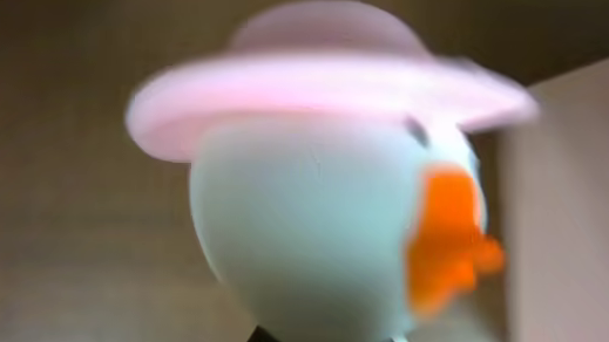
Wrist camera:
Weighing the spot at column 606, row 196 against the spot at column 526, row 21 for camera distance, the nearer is the spot at column 606, row 196.
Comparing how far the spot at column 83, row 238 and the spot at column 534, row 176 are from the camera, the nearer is the spot at column 534, row 176.
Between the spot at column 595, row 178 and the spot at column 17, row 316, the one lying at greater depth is the spot at column 17, row 316.
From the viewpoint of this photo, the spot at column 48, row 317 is 25cm away.
